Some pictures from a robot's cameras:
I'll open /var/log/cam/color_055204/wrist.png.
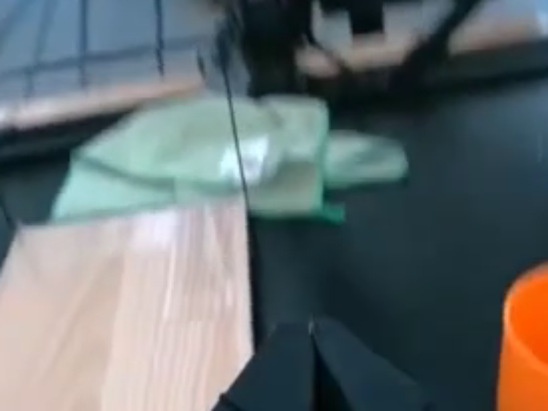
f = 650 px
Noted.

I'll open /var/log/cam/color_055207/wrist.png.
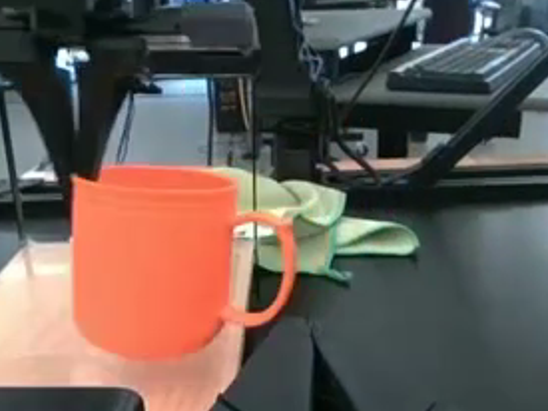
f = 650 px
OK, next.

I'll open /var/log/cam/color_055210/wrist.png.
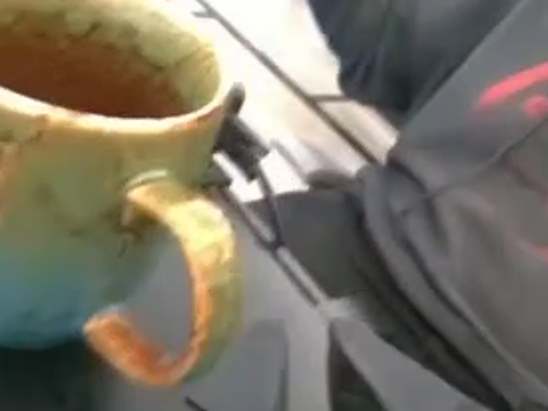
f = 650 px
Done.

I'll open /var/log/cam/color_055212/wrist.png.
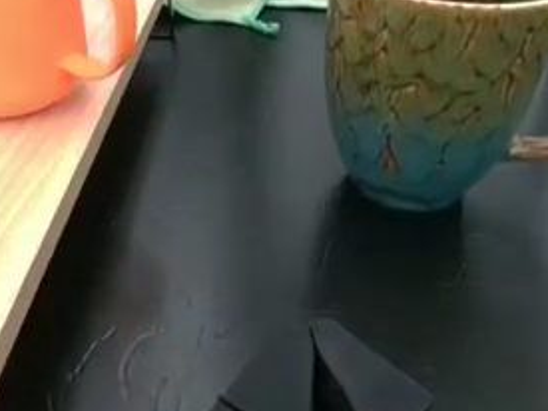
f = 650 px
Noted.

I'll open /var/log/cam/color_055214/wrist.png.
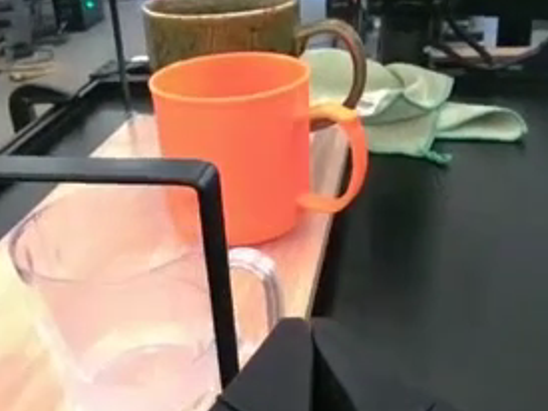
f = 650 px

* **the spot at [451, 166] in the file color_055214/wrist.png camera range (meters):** 0.534
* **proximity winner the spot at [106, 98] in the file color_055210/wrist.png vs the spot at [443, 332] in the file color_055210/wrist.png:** spot at [106, 98] in the file color_055210/wrist.png
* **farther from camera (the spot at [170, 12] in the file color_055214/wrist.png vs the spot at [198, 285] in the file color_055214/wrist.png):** spot at [170, 12] in the file color_055214/wrist.png
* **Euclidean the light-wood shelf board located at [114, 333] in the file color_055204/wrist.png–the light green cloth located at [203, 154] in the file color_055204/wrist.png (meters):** 0.248
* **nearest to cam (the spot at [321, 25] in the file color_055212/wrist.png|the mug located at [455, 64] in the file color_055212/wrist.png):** mug located at [455, 64] in the file color_055212/wrist.png
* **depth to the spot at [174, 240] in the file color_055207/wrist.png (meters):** 0.303
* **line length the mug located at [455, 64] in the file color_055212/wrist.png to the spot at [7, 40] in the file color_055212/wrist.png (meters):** 0.185
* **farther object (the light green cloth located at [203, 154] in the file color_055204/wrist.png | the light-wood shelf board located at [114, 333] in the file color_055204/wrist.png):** light green cloth
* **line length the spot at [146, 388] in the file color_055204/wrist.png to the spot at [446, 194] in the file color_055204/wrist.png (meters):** 0.311
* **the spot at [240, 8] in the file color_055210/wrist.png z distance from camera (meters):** 2.948
